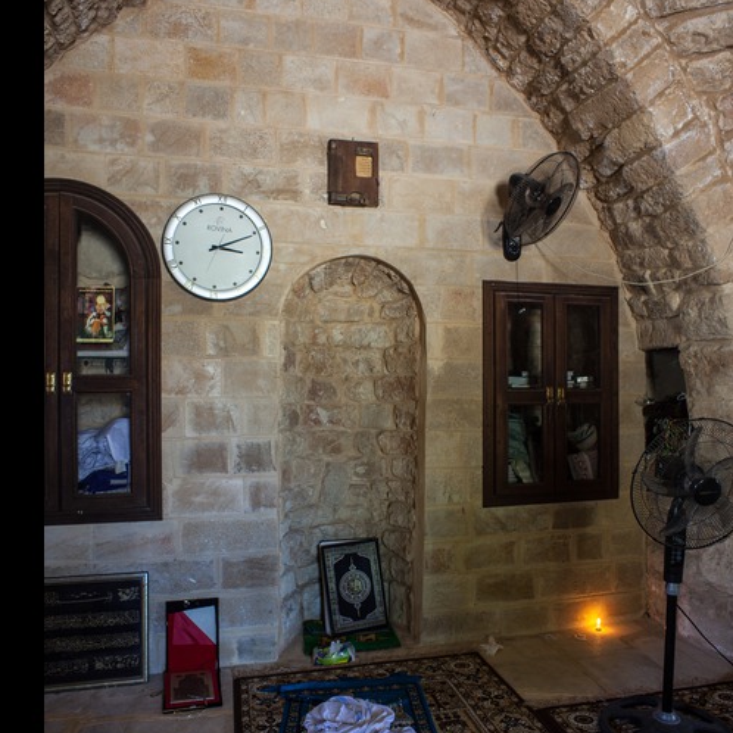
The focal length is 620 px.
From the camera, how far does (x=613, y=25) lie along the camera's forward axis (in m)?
3.38

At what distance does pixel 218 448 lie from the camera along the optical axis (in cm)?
359

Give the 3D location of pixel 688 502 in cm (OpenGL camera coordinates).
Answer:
(146, -62, -273)

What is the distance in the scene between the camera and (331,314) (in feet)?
14.0

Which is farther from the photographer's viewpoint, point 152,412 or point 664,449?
point 152,412

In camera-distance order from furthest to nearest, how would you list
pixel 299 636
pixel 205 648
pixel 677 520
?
1. pixel 299 636
2. pixel 205 648
3. pixel 677 520

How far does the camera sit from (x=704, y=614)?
3609 mm

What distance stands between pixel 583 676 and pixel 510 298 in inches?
90.0

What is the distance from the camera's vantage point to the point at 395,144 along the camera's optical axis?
385 centimetres

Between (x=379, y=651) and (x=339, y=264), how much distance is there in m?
2.45

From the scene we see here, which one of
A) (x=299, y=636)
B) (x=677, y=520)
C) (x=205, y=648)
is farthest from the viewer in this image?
(x=299, y=636)

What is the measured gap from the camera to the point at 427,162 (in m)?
3.90

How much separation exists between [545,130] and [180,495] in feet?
10.7

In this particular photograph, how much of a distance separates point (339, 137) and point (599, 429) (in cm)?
252

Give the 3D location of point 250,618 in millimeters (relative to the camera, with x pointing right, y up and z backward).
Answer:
(-670, -1469, -3597)

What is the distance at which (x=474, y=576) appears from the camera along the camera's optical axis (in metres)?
3.91

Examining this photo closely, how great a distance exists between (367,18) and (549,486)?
3.14 meters

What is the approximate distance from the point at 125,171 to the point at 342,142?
1226 mm

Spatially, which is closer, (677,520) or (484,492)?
(677,520)

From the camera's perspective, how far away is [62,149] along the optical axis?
3.48 metres

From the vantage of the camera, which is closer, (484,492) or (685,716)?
(685,716)

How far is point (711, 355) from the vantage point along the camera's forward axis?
361cm

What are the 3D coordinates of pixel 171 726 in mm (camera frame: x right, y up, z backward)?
(-934, -1728, -2965)
